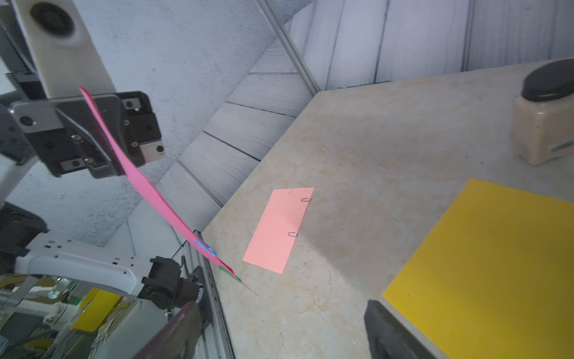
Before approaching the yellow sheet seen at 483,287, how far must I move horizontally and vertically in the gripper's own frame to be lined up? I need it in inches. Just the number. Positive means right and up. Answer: (+8.7, -4.0)
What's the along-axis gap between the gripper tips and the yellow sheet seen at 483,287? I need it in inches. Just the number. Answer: 3.7
